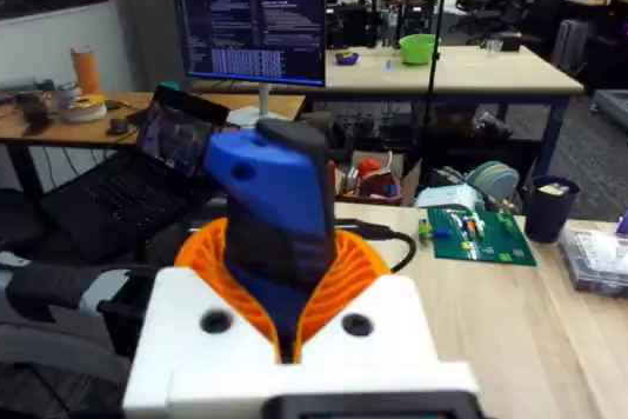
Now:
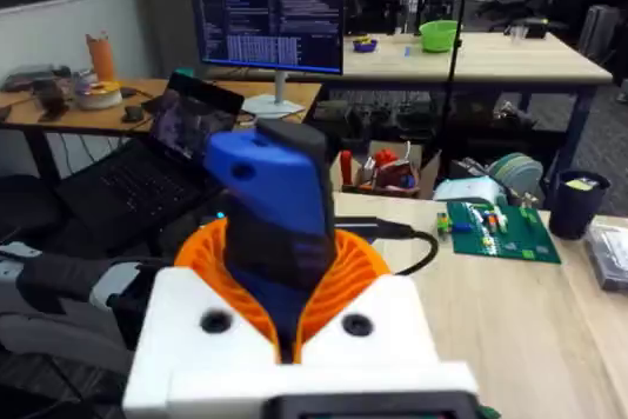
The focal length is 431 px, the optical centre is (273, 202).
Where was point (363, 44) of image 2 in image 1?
[345, 57]
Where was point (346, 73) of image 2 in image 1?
[328, 85]
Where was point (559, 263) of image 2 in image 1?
[534, 265]
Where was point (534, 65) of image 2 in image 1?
[509, 77]
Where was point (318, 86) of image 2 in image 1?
[301, 98]
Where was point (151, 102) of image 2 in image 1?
[136, 115]
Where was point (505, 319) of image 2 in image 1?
[484, 320]
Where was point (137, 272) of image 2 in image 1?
[126, 279]
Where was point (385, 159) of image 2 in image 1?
[367, 168]
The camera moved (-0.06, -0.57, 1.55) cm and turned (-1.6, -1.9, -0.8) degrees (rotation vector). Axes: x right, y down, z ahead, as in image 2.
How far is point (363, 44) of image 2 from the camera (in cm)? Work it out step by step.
Same point in image 1: (345, 57)
Lens distortion: small
Without the rotation = (345, 57) rotated by (1.6, 1.9, 0.8) degrees = (363, 44)
Shift in x = 363 - 363 = 0 px, too small to triangulate
Estimated depth ~ 253.1 cm
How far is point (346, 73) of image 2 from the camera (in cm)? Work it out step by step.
Same point in image 1: (328, 85)
Lens distortion: small
Without the rotation = (328, 85) rotated by (1.6, 1.9, 0.8) degrees = (345, 72)
Shift in x = 345 - 346 = -1 px, too small to triangulate
Estimated depth ~ 215.0 cm
